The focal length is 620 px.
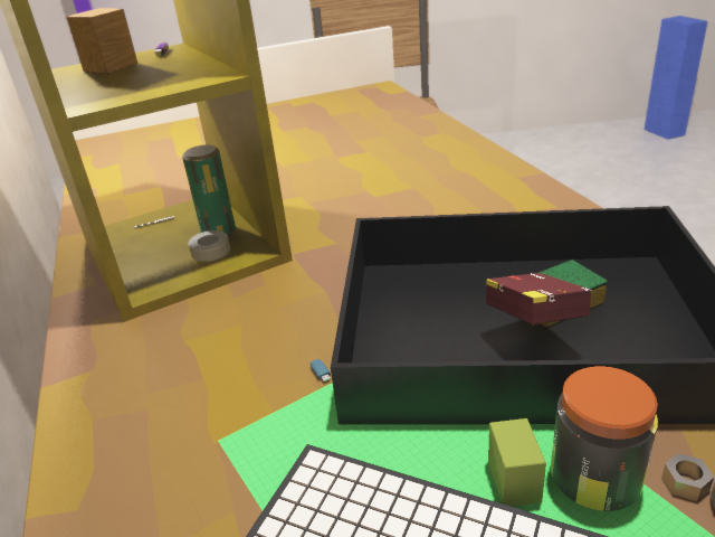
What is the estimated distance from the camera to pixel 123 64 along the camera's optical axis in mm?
852

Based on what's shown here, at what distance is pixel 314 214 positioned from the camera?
3.373 feet

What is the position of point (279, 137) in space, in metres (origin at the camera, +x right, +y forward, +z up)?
(-0.169, 1.359, 0.285)

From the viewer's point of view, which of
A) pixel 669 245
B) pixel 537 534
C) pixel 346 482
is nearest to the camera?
pixel 537 534

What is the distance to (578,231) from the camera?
81.6cm

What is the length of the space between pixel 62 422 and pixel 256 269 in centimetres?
32.1

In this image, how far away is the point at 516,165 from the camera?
112.5 cm

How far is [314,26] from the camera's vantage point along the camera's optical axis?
7.384ft

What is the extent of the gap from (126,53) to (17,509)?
0.601 meters

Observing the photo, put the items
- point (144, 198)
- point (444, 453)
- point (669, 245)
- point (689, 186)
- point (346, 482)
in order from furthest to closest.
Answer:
point (689, 186) > point (144, 198) > point (669, 245) > point (444, 453) > point (346, 482)

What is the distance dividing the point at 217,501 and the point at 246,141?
485 millimetres

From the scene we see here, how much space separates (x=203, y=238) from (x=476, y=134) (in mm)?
625

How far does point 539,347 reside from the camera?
0.694 m

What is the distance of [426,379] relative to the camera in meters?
0.585

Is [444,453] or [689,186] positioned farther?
[689,186]

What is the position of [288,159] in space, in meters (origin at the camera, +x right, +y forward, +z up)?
(-0.137, 1.244, 0.217)

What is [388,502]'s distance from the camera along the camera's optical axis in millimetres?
523

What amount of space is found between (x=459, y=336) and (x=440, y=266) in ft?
0.501

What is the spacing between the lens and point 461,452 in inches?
22.93

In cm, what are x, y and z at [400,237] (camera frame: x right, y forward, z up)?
(5.8, 84.2, 4.1)

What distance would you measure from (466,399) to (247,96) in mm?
463

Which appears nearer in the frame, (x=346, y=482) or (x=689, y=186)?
(x=346, y=482)

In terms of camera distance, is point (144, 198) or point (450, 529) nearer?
point (450, 529)
